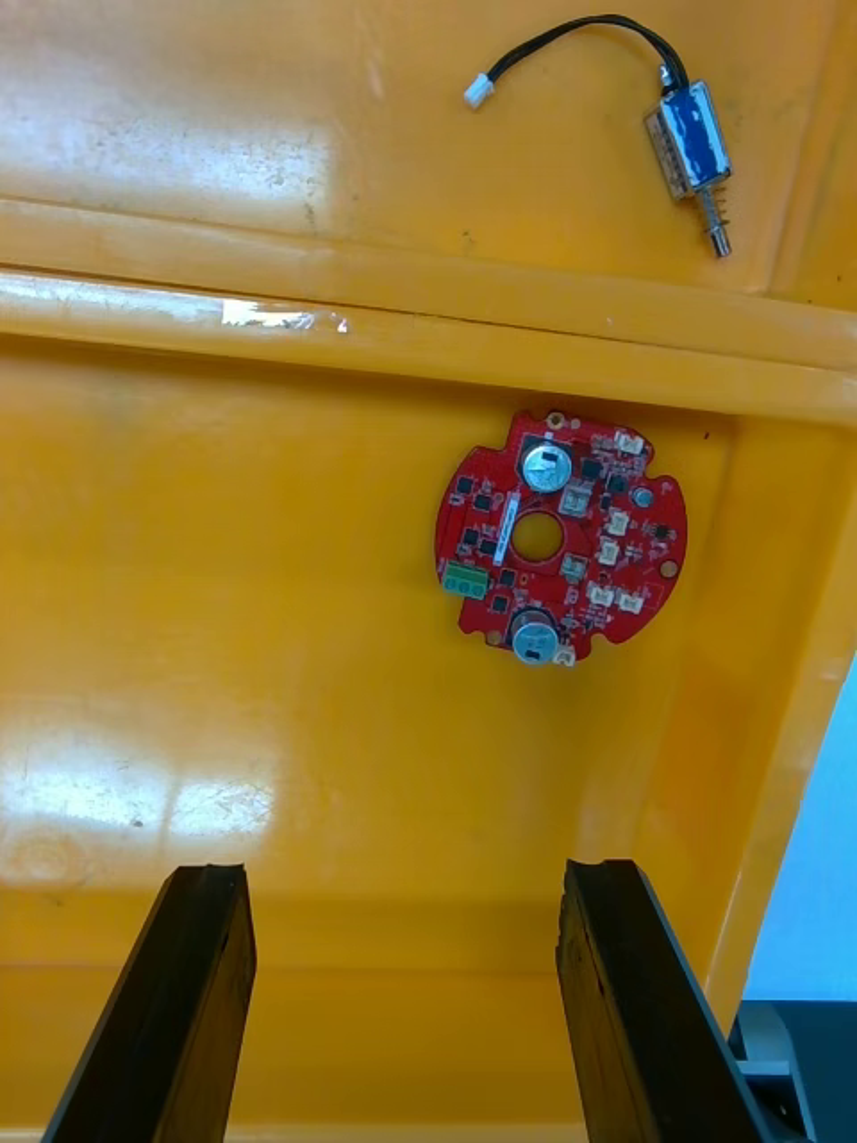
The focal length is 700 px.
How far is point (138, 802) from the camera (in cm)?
28.8
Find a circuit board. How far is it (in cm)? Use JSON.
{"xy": [624, 545], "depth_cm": 25.9}
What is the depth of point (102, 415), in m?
0.242
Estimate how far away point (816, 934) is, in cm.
34.8
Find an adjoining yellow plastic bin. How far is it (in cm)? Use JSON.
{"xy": [249, 331], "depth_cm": 17.7}
